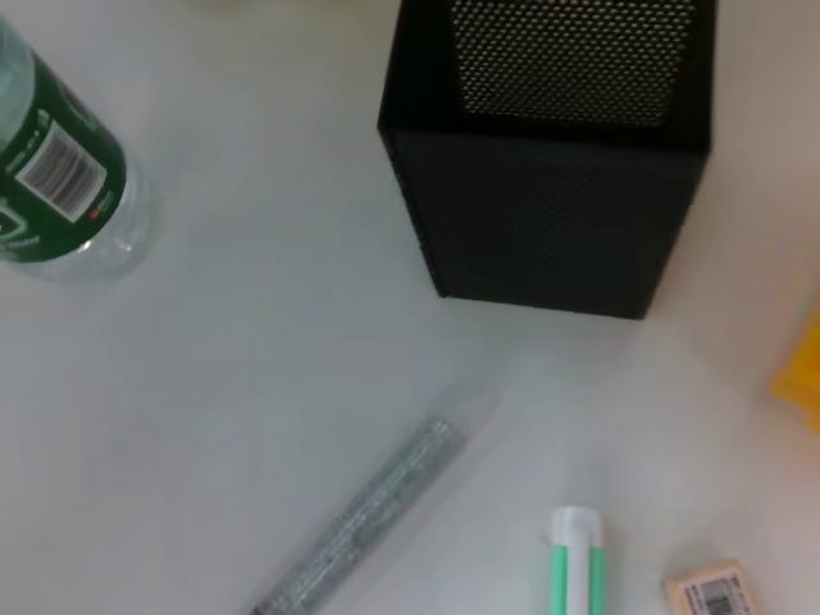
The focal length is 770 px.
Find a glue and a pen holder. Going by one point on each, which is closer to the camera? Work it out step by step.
Glue: pixel (577, 569), depth ≈ 22.9 cm
Pen holder: pixel (551, 168), depth ≈ 17.6 cm
Compare the depths: 17.6 < 22.9
Closer: pen holder
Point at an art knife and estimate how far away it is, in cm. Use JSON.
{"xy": [365, 519], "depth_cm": 23.9}
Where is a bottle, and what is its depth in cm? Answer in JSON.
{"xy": [58, 180], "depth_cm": 23.9}
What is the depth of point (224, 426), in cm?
26.5
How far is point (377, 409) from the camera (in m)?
0.260
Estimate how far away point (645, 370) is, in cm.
25.3
